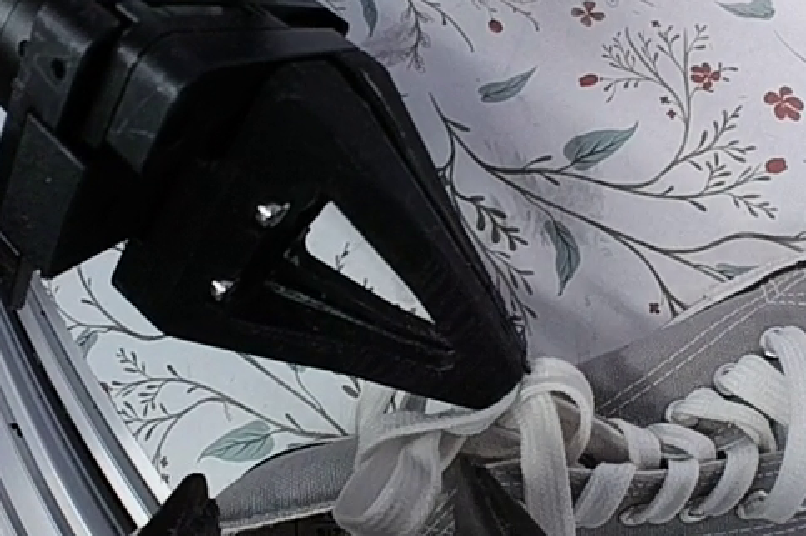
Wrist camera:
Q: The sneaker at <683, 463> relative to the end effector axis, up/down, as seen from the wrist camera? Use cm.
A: 0.6cm down
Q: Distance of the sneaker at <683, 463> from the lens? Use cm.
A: Approximately 9.9cm
